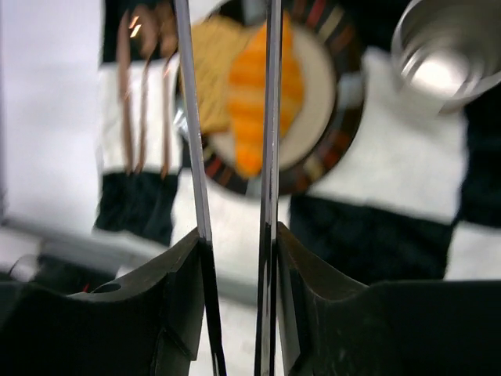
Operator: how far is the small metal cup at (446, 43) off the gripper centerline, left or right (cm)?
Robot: It's 16.6 centimeters to the right.
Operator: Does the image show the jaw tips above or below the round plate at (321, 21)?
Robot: In the image, the jaw tips are below the round plate at (321, 21).
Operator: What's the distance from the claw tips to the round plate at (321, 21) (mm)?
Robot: Around 240 millimeters, I'd say.
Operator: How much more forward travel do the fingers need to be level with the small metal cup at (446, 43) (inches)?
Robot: 6.7 inches along the approach axis.
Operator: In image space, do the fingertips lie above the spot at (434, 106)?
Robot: No.
